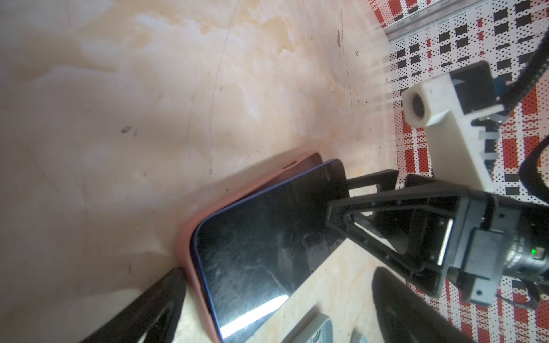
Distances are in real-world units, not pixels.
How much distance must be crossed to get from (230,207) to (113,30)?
9.1 cm

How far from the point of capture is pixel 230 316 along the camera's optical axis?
4.05 inches

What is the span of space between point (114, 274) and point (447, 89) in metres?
0.220

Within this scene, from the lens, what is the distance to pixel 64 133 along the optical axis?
0.232ft

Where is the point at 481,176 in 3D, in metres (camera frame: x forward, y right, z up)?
(0.141, 0.148, -0.005)

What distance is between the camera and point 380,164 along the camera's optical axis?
16.27 inches

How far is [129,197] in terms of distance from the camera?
3.32 inches

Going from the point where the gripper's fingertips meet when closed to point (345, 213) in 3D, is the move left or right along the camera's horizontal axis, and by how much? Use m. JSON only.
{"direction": "right", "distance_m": 0.050}

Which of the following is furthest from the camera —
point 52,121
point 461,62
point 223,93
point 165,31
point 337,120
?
point 461,62

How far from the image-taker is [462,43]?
50.3 cm

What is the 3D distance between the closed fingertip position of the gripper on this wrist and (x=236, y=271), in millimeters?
26

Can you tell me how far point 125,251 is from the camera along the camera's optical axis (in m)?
0.082

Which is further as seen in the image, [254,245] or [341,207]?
[341,207]

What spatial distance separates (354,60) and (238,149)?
289mm

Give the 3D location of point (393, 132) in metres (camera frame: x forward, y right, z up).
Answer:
(0.530, 0.313, 0.094)

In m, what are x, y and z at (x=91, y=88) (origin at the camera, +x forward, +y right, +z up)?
(0.077, -0.075, 0.030)

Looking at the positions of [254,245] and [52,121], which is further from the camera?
[254,245]

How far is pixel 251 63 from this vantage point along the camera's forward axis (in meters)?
0.143

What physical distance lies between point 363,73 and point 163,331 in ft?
1.341

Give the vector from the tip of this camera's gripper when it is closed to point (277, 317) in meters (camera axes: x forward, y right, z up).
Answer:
(0.057, 0.000, -0.057)

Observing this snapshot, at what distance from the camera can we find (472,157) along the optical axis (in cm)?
14.3

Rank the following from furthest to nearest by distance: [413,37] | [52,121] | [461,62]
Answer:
1. [413,37]
2. [461,62]
3. [52,121]

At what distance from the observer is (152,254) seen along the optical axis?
0.090m

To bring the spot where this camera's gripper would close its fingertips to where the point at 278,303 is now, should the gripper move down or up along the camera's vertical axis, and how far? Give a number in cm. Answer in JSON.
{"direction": "down", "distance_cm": 3.0}

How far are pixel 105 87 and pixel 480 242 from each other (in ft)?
0.663

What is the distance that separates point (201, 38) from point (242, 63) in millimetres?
31

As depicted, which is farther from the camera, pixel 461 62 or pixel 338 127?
pixel 461 62
